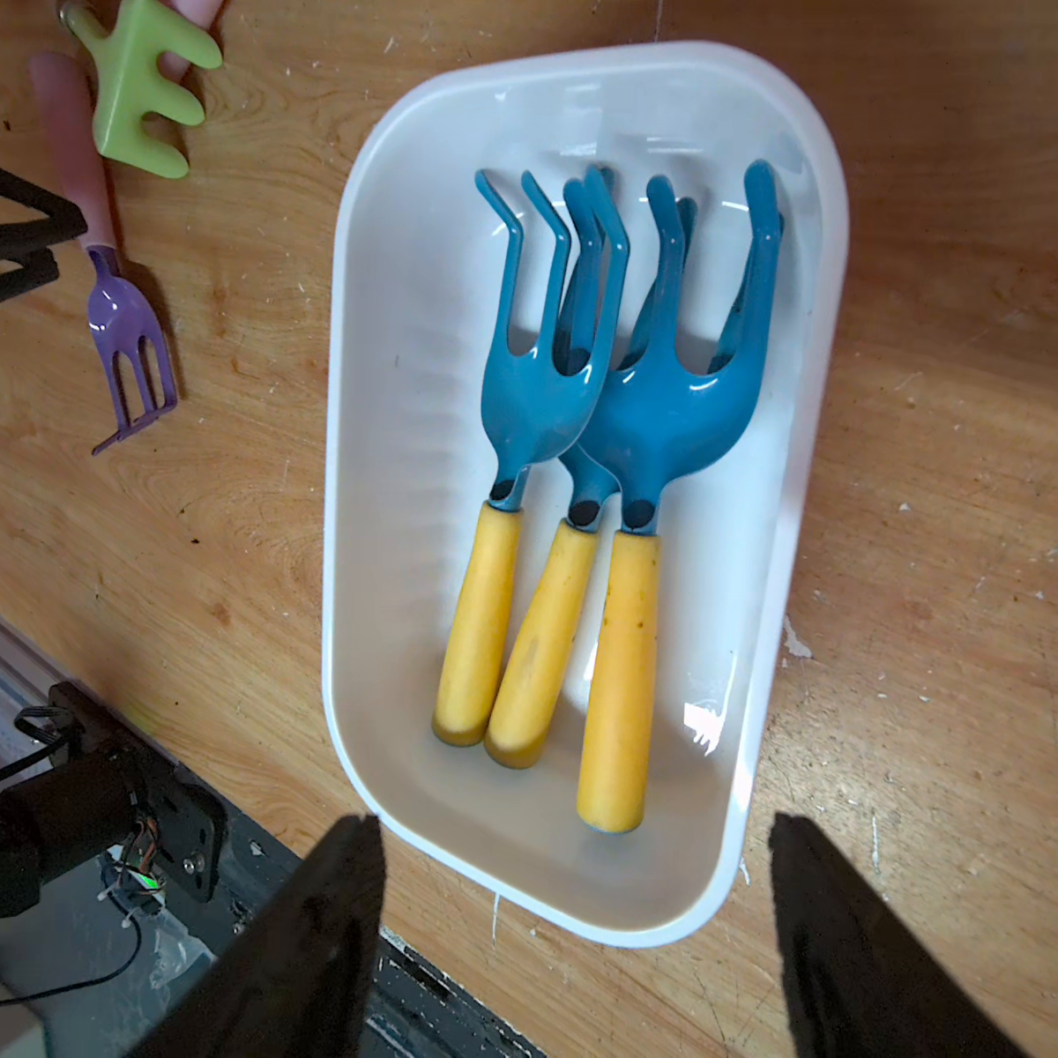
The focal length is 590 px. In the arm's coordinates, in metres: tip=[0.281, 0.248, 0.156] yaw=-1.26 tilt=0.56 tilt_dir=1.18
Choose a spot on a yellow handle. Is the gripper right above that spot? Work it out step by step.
Yellow handle: pixel (625, 666)
Going straight down, the gripper lands at: (753, 622)
Gap right in the image ≈ -0.038 m
Gap up in the image ≈ -0.011 m
Image right, in the arm's axes = (cos(yaw), sin(yaw)) = (cos(-1.26), sin(-1.26)) = (0.306, -0.952)
Image up, in the arm's axes = (-sin(yaw), cos(yaw)) = (0.952, 0.306)
Move = gap right * image right + gap up * image up = -0.038 * (0.306, -0.952) + (-0.011) * (0.952, 0.306) = (-0.022, 0.033) m
Goal = tip + move = (0.281, 0.248) + (-0.022, 0.033) = (0.259, 0.281) m
Distance to move = sqrt((-0.022)^2 + 0.033^2) = 0.040 m
Lined up (within 0.02 m)? 0.040 >= 0.02, so no
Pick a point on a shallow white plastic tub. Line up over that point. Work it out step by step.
Shallow white plastic tub: pixel (678, 112)
Going straight down, the gripper lands at: (753, 622)
Gap right in the image ≈ -0.017 m
Gap up in the image ≈ 0.148 m
Image right, in the arm's axes = (cos(yaw), sin(yaw)) = (cos(-1.26), sin(-1.26)) = (0.306, -0.952)
Image up, in the arm's axes = (-sin(yaw), cos(yaw)) = (0.952, 0.306)
Move = gap right * image right + gap up * image up = -0.017 * (0.306, -0.952) + 0.148 * (0.952, 0.306) = (0.136, 0.061) m
Goal = tip + move = (0.281, 0.248) + (0.136, 0.061) = (0.417, 0.309) m
Distance to move = sqrt(0.136^2 + 0.061^2) = 0.149 m
Lined up already (within 0.02 m)? 0.149 >= 0.02, so no
